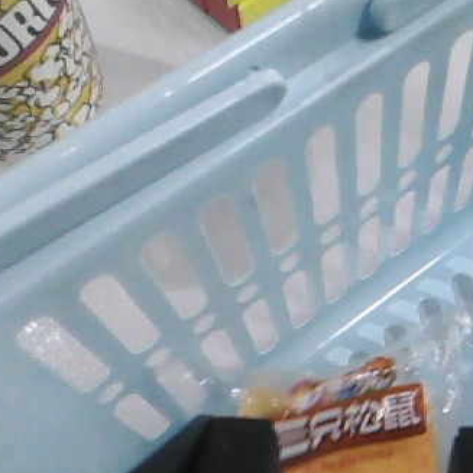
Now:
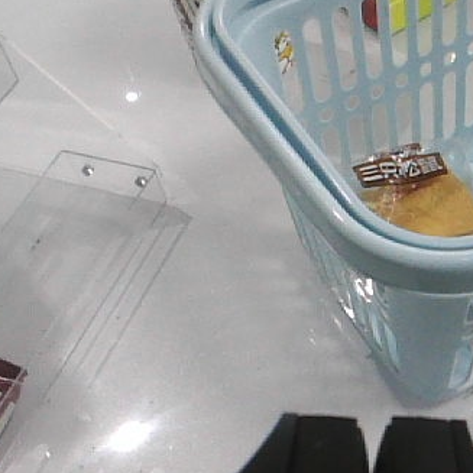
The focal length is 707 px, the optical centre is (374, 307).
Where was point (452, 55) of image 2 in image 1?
[373, 202]
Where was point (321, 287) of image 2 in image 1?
out of view
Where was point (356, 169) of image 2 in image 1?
hidden
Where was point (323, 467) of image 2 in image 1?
on the gripper
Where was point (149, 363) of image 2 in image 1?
out of view
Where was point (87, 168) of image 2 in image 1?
out of view
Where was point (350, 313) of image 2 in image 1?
out of view
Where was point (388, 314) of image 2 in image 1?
out of view
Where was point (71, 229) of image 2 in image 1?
out of view
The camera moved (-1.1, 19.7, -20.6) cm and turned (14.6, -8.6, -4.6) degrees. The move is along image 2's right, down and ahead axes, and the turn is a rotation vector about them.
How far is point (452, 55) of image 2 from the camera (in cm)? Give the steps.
In image 1: (373, 202)
Lens distortion: small
With the camera's turn undone = (373, 202) rotated by (-14.6, 8.6, 4.6) degrees = (481, 388)
Parallax in y = 388 - 55 = 333 px
Pixels from centre = 388 - 307 = 81 px
Depth = (focal length * move down - pixels from centre * move ahead) / parallax = (707 * 19.7 - 81 * (-20.6)) / 333 = (13927.9 - (-1668.6)) / 333 = 15596.5 / 333 = 46.8 cm
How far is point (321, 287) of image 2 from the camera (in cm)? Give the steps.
In image 1: out of view, so can't triangulate
Depth ~ 48.8 cm
